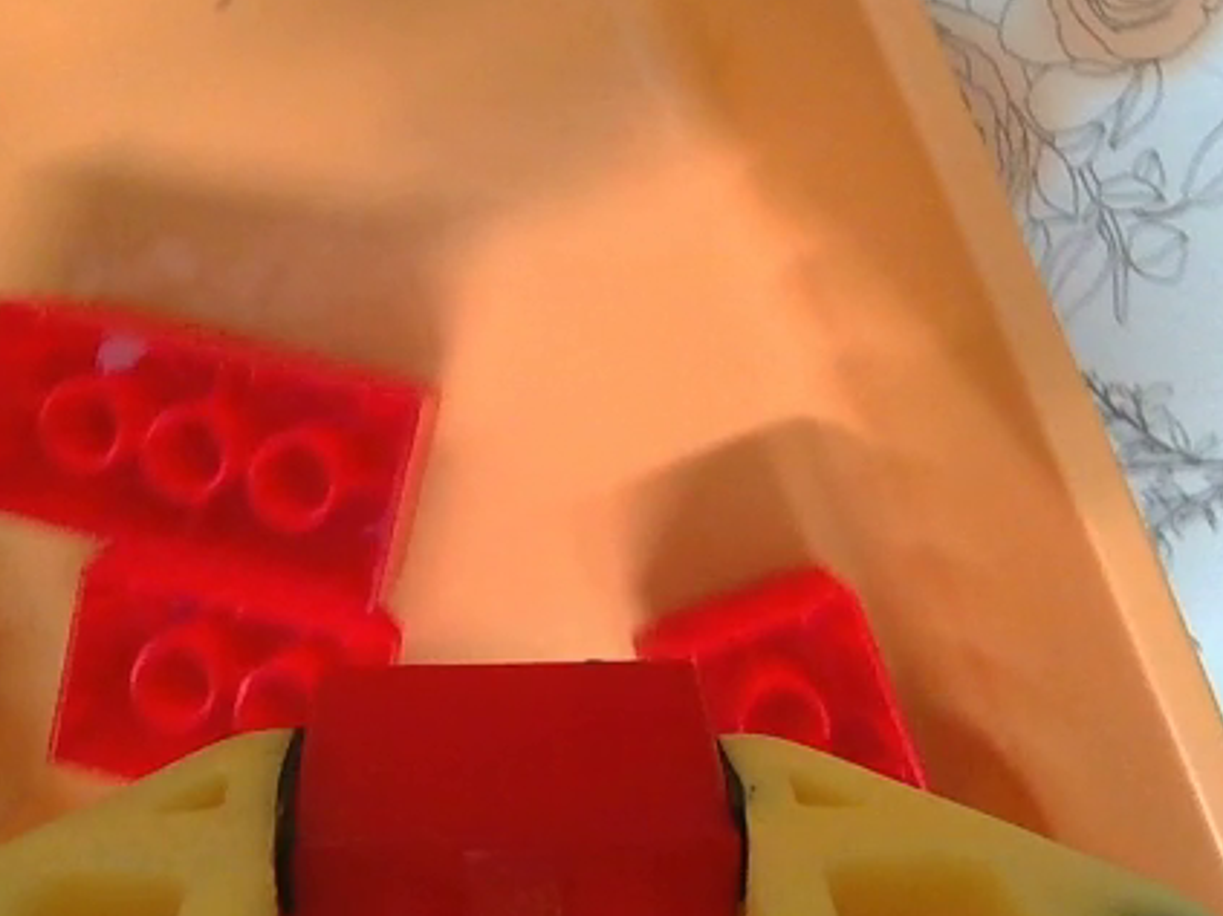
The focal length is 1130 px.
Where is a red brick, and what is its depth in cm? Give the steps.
Location: (507, 905)
Edge pixels: (284, 862), (741, 862)
Size in the image = 741 − 284 = 457 px
Actual size ≈ 2.9 cm
Depth = focal length × actual size ÷ size in the image = 1130 × 2.9 ÷ 457 = 7.2 cm
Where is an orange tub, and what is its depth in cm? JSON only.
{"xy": [880, 111], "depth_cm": 12.1}
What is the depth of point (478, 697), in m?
0.085
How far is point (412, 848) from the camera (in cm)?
7.2
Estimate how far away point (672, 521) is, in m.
0.177
